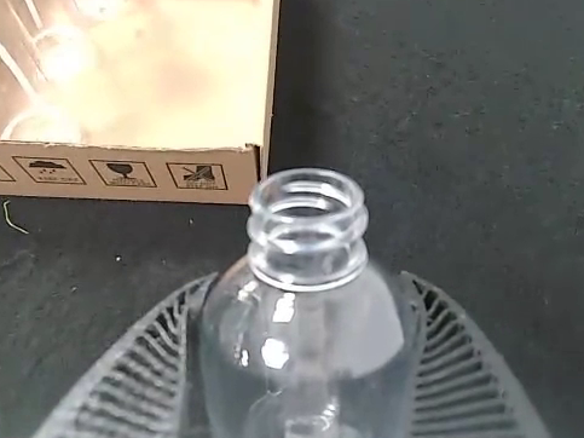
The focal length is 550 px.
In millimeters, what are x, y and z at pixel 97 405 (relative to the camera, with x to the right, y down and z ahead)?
(-31, 30, 90)

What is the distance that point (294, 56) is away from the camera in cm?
29.9

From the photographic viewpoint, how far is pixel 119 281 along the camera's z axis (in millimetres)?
245

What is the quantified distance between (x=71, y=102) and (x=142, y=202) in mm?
71

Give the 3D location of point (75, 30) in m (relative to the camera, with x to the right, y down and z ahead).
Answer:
(-0.120, -0.104, 0.308)

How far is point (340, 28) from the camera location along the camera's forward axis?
306 mm

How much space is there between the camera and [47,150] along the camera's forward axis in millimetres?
216

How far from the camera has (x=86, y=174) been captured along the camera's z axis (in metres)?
0.234

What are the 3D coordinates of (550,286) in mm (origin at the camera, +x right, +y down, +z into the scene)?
(114, 30, 239)

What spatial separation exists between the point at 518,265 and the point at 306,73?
145 mm

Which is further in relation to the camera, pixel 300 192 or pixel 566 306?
pixel 566 306

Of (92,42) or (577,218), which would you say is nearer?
(577,218)

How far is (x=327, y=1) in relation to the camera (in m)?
0.315

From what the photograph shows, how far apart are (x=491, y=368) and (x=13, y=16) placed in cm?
31.1

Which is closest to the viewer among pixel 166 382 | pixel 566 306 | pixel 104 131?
pixel 166 382

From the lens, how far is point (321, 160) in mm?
269

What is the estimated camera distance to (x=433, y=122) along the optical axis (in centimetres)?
27.7

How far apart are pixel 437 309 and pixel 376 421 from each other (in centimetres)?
2.6

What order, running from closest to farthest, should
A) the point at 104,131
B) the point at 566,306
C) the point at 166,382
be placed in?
the point at 166,382, the point at 566,306, the point at 104,131

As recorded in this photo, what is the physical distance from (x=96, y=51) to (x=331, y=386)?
25.9 centimetres

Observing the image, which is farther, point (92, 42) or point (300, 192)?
point (92, 42)

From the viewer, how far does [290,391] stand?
0.342ft

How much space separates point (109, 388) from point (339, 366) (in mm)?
41
